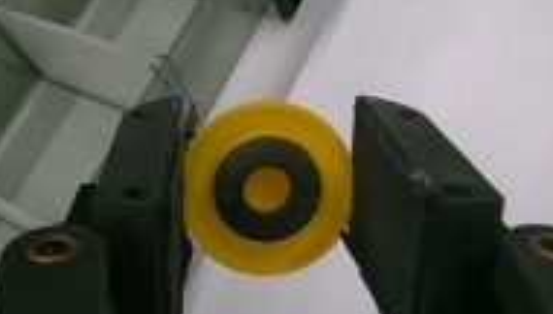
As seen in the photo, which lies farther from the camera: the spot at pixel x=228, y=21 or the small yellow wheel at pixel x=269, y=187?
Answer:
spot at pixel x=228, y=21
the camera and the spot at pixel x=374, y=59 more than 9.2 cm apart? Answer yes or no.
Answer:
Yes.
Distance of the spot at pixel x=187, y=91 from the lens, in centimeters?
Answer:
17.5
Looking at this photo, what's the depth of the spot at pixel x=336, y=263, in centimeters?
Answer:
17.3
